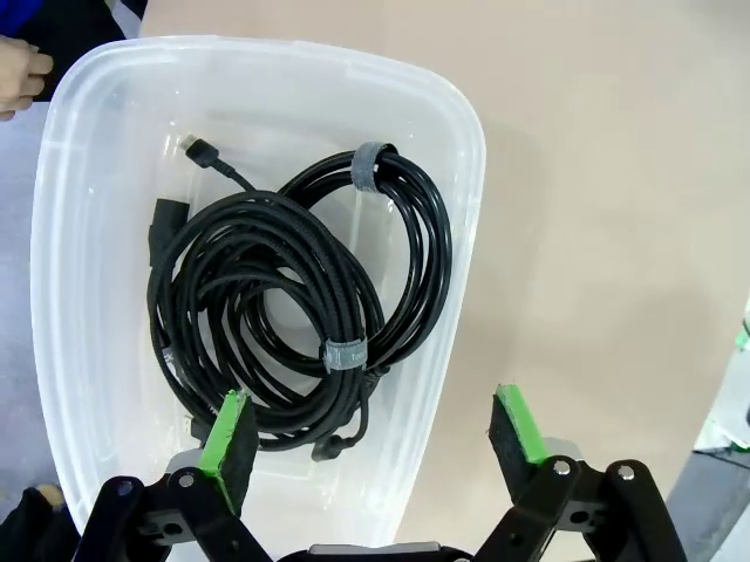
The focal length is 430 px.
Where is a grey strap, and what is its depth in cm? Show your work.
Pixel: (345, 356)
Edges: (323, 356), (367, 354)
Size in pixels = √((367 - 323)² + (356 - 354)²) = 44 px
Physical size ≈ 2.2 cm
Distance = focal length · physical size / size in pixels = 430 · 2.2 / 44 = 21.5 cm
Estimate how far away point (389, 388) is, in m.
0.279
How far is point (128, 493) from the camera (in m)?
0.083
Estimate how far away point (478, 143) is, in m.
0.168
